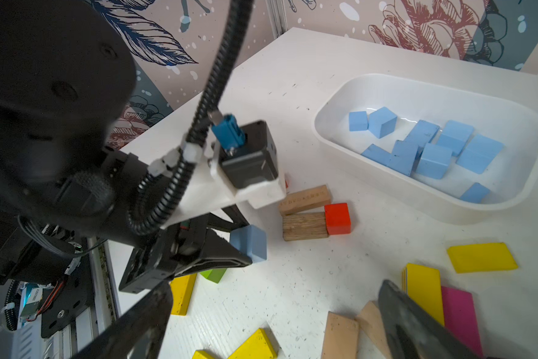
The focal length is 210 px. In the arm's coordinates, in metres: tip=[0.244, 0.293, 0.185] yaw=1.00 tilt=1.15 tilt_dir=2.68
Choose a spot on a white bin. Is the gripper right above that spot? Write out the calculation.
White bin: pixel (333, 112)
Where the gripper would land: (311, 326)
Error right in the picture: about 0.069 m
Error up in the picture: about 0.282 m
Picture right, in the arm's axes = (cos(yaw), sin(yaw)) = (cos(1.00), sin(1.00)) = (0.540, 0.841)
Picture up, in the arm's axes = (-sin(yaw), cos(yaw)) = (-0.841, 0.540)
Move = error right * picture right + error up * picture up = 0.069 * (0.540, 0.841) + 0.282 * (-0.841, 0.540) = (-0.200, 0.210) m
Target = tip + move = (0.244, 0.293) + (-0.200, 0.210) = (0.044, 0.503) m
Length of the move = sqrt((-0.200)^2 + 0.210^2) = 0.290 m
Lined up (within 0.02 m)? 0.290 >= 0.02, so no
